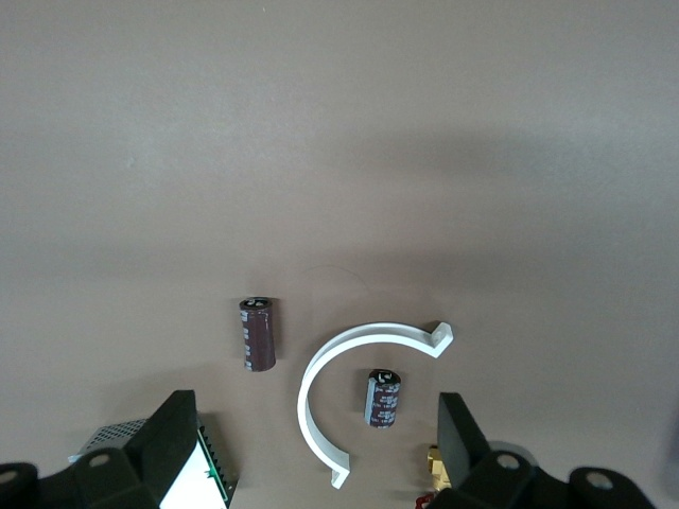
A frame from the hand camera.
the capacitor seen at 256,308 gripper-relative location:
2.6 inches left, then 0.1 inches up, then 7.7 inches forward.
